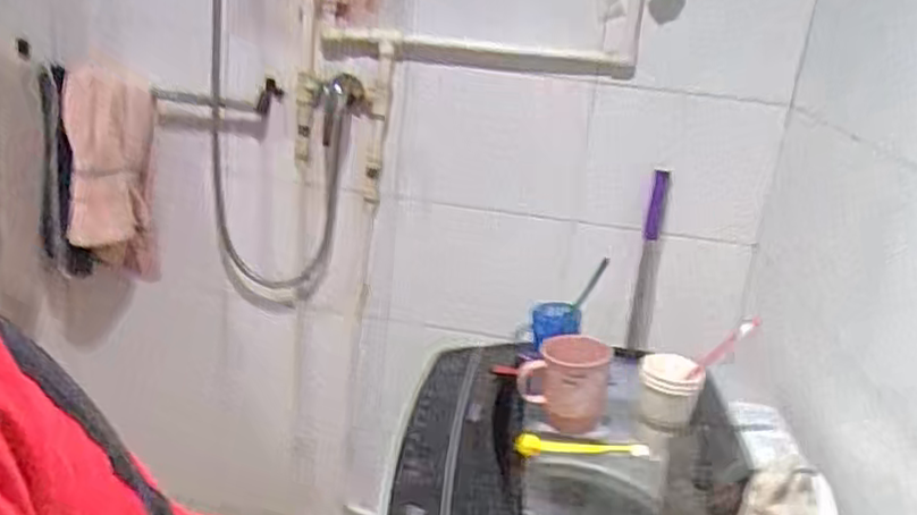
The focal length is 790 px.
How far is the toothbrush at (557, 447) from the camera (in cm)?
94.3
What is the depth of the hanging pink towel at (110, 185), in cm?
135.5
